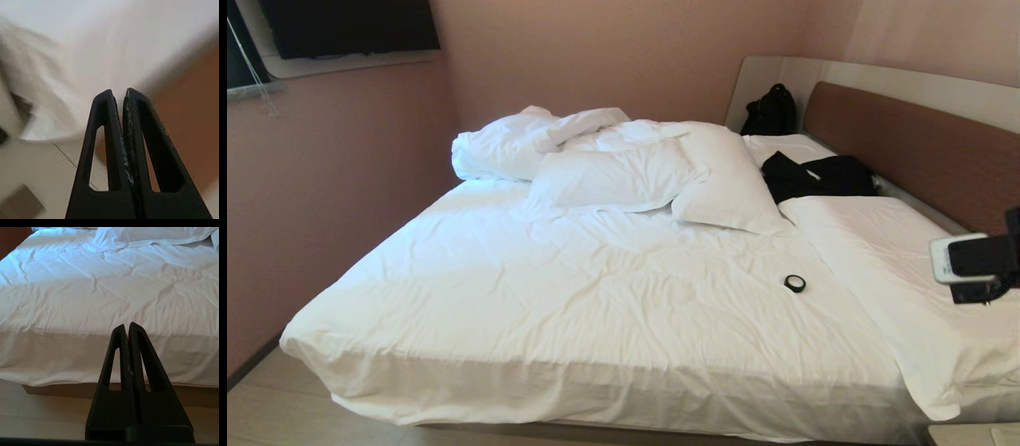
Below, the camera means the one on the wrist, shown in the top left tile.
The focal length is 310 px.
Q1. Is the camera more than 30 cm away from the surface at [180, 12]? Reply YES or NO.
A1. YES

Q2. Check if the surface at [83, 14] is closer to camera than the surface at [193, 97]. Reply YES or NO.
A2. YES

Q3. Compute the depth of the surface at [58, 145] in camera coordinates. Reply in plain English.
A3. Its depth is about 92.7 cm.

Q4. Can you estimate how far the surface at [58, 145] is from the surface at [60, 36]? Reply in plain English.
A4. roughly 43.7 cm

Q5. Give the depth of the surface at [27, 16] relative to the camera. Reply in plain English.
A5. I'd say 54.3 cm.

